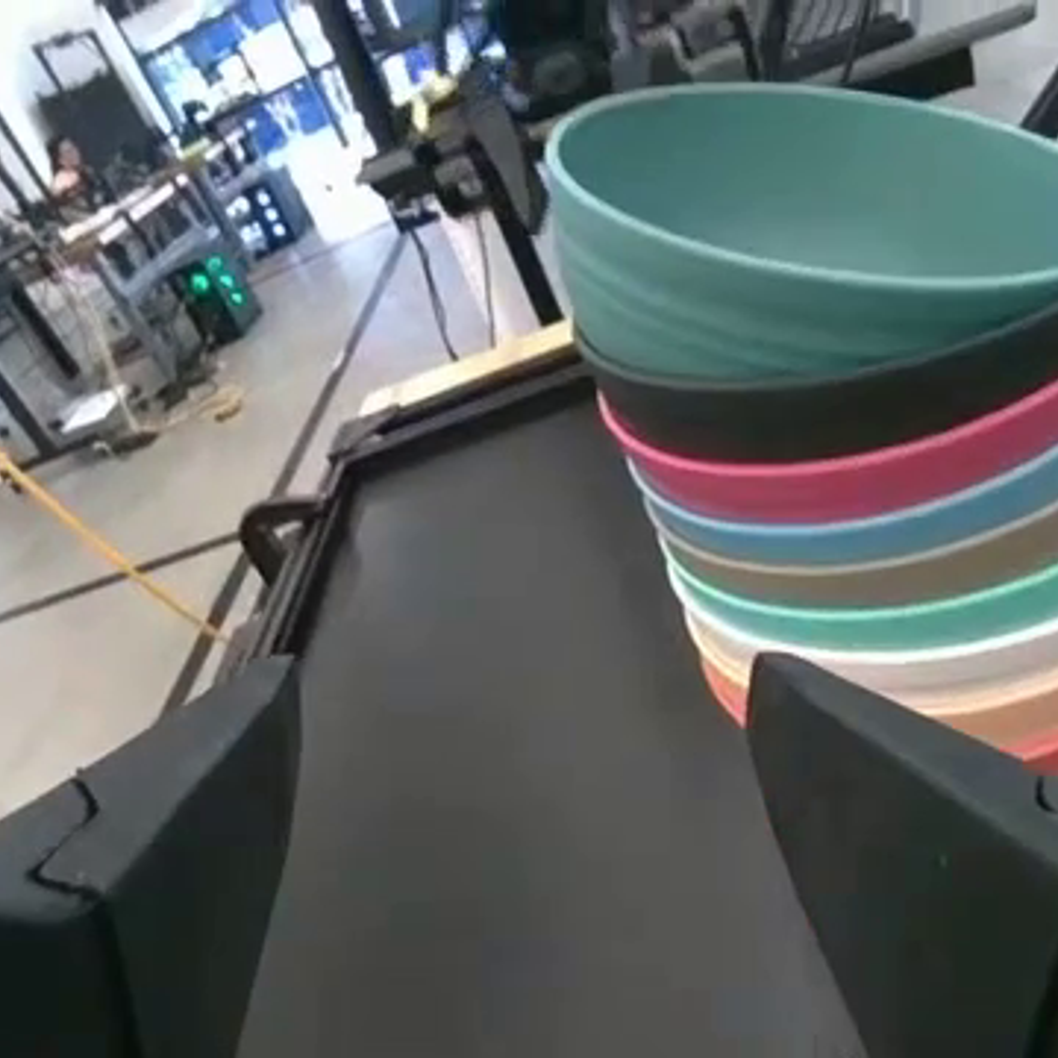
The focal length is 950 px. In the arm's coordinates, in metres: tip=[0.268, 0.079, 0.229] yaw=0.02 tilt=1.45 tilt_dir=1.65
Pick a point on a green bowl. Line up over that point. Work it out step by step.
Green bowl: pixel (833, 192)
Going straight down, the gripper lands: below the image
Offset right in the image ≈ 0.112 m
Offset up in the image ≈ 0.228 m
Image right, in the arm's axes = (cos(yaw), sin(yaw)) = (cos(0.02), sin(0.02)) = (1.000, 0.020)
Image up, in the arm's axes = (-sin(yaw), cos(yaw)) = (-0.020, 1.000)
Move = offset right × image right + offset up × image up = 0.112 × (1.000, 0.020) + 0.228 × (-0.020, 1.000) = (0.107, 0.230) m
Target = tip + move = (0.268, 0.079) + (0.107, 0.230) = (0.375, 0.309) m
Distance to move = √(0.107² + 0.230²) = 0.254 m
Lined up before moving (within 0.02 m)? 0.254 ≥ 0.02, so no
